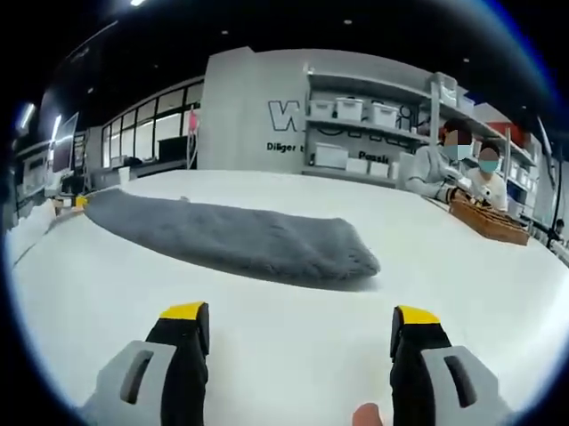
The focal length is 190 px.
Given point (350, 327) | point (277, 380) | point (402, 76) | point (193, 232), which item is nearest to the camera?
point (277, 380)

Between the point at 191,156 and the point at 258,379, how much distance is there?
10.420ft

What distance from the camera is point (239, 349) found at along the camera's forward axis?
10.2 centimetres

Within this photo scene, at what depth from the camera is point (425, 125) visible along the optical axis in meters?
1.94

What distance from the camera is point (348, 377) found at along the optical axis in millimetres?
80

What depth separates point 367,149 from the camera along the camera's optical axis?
7.588 feet

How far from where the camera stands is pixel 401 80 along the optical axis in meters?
1.85

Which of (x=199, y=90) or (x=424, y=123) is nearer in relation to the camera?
(x=424, y=123)

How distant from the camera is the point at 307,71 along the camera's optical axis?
1.62m

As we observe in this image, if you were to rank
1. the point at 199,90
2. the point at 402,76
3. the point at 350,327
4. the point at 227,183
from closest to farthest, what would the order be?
the point at 350,327
the point at 227,183
the point at 402,76
the point at 199,90

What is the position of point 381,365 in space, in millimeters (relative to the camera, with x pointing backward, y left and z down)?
(-84, -65, 104)

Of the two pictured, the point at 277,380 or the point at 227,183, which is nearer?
the point at 277,380

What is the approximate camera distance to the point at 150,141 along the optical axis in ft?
12.17

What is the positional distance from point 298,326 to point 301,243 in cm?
11.1

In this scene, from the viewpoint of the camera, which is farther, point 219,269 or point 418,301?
point 219,269

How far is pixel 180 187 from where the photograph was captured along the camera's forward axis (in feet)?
1.93

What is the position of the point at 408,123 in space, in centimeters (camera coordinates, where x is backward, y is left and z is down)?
(-204.4, -174.3, -131.9)

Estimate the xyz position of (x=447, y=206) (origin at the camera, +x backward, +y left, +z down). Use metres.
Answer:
(-0.619, -0.737, -0.039)

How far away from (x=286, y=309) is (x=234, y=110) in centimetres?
296.8

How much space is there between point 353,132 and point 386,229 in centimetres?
238.0

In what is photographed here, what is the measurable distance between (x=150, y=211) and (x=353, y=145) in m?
2.54

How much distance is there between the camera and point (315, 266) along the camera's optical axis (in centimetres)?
18.6

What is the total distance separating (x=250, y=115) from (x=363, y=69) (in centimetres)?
182.3
